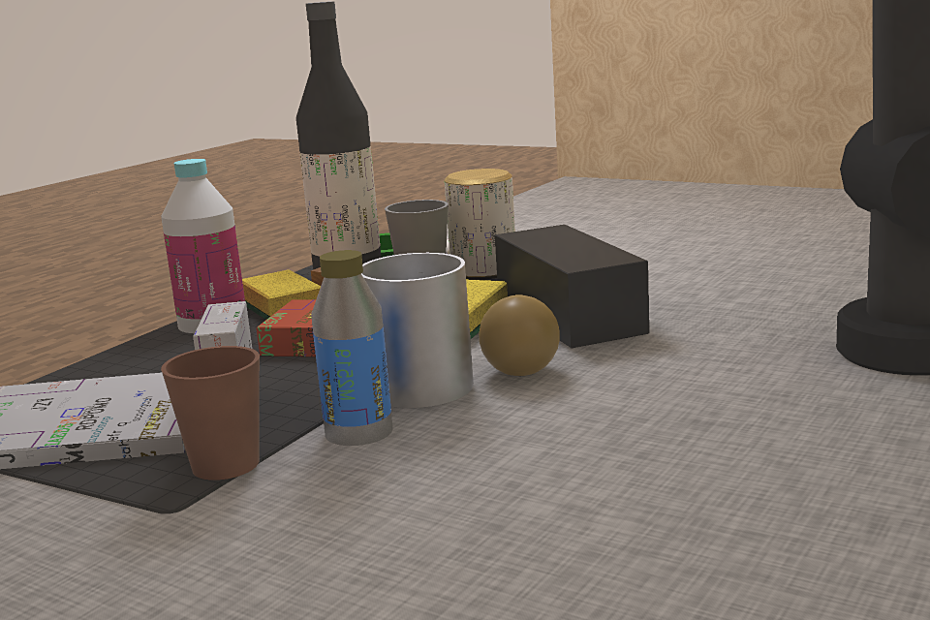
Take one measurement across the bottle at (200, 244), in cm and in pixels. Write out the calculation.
Real size ≈ 6.7 cm
Endpoints: (166, 249), (236, 239)
Size in the image = √((236 − 166)² + (249 − 239)²) = 71 px
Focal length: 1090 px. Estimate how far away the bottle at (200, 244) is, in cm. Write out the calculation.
Depth = focal length × real size ÷ size in the image = 1090 × 6.7 ÷ 71 = 102.9 cm
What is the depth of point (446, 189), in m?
1.180
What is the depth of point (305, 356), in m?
0.978
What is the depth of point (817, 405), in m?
0.803
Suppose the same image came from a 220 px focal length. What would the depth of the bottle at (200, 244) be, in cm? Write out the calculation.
Depth = focal length × real size ÷ size in the image = 220 × 6.7 ÷ 71 = 20.8 cm
